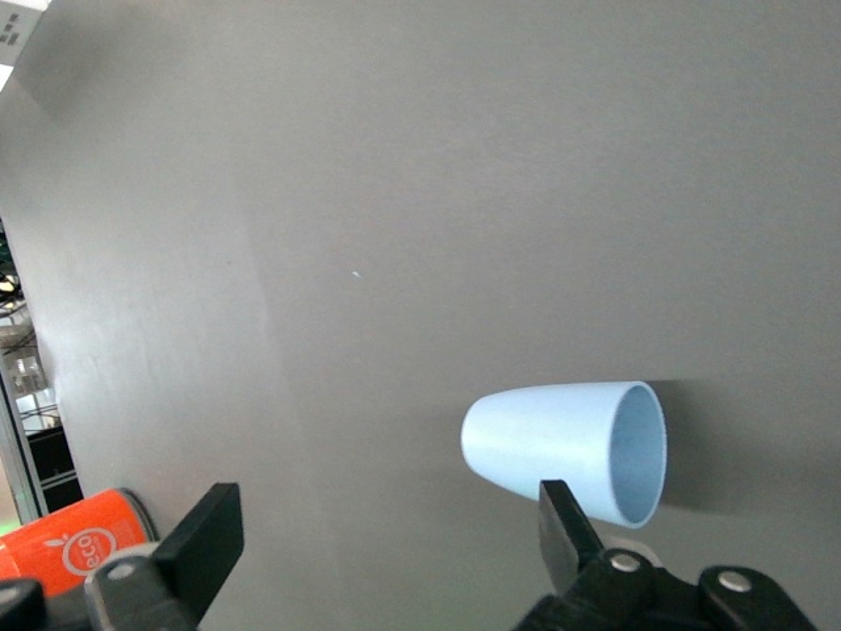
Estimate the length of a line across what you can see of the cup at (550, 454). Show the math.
Actual span ≈ 11.7 cm
Edge pixels: (464, 454), (665, 454)
Span in pixels = 665 - 464 = 201 px
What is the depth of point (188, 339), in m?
0.630
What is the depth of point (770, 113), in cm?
24.5
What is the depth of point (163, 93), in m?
0.565
